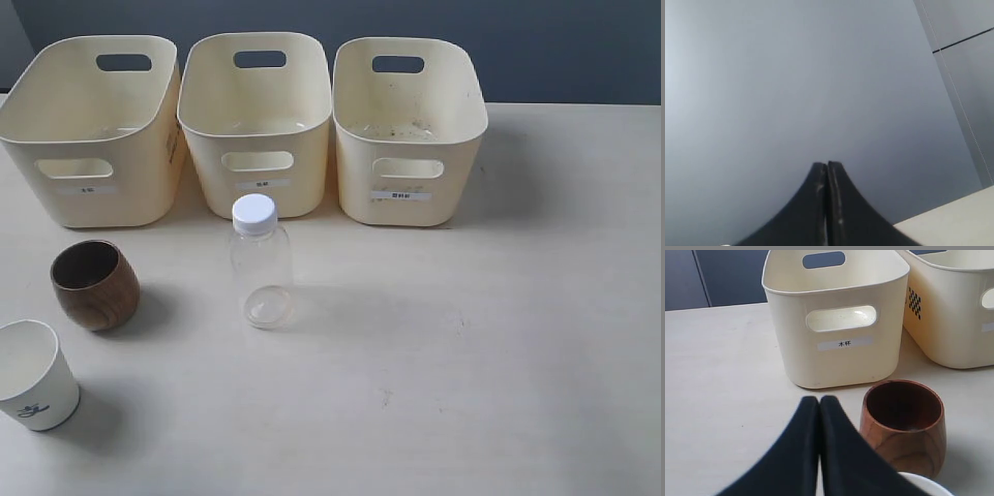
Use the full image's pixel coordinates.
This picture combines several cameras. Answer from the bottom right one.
Please say if the wooden cup at column 905, row 424 is on the left or right of the tool.
right

The wooden cup at column 905, row 424: how far in front of the fingers, along the direction the hand points? No need to be exact. Spell it out.
seven inches

